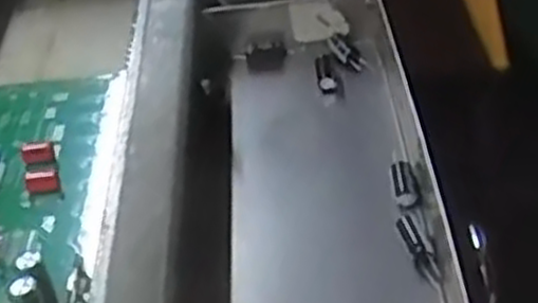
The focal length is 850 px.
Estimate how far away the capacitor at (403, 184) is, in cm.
58.0
